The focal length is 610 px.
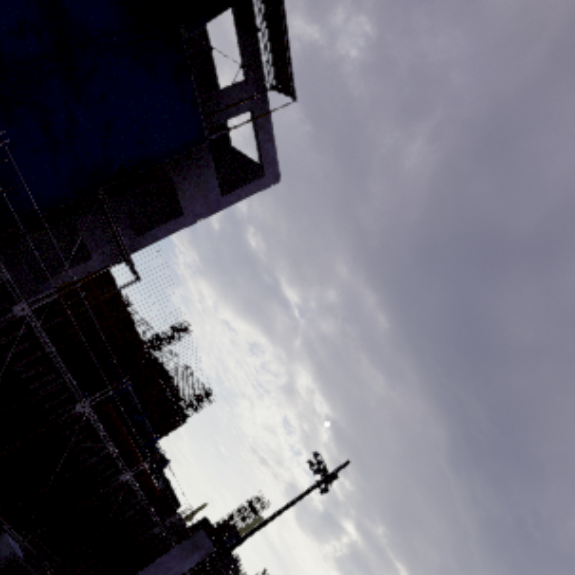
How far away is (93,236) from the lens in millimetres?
23716

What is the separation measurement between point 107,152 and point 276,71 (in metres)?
7.54

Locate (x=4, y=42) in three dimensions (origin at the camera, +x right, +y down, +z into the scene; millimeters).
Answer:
(-7381, -6272, 17704)

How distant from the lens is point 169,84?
20.9m

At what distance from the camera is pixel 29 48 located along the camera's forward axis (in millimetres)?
18083

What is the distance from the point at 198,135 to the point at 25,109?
563 centimetres

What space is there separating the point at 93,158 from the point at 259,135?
767 cm

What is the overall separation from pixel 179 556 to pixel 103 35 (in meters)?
15.6

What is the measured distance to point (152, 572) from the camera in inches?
705

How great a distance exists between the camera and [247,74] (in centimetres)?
2440

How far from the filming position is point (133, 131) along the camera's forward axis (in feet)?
68.5

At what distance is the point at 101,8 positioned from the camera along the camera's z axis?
1867 centimetres

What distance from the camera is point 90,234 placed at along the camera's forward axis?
77.4 feet

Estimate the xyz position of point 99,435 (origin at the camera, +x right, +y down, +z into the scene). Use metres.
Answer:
(-6.63, 5.33, 21.50)

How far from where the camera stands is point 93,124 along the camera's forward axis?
65.7 feet

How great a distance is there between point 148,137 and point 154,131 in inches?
10.5

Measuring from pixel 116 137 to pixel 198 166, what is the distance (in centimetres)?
473

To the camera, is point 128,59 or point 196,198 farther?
point 196,198

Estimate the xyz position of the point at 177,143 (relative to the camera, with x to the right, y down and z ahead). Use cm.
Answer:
(-368, -474, 2196)

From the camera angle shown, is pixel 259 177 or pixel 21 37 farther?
pixel 259 177

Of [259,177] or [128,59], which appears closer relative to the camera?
[128,59]

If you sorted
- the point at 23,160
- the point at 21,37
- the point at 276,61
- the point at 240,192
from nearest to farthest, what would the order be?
the point at 21,37, the point at 23,160, the point at 276,61, the point at 240,192

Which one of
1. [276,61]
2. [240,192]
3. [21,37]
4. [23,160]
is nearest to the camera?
[21,37]
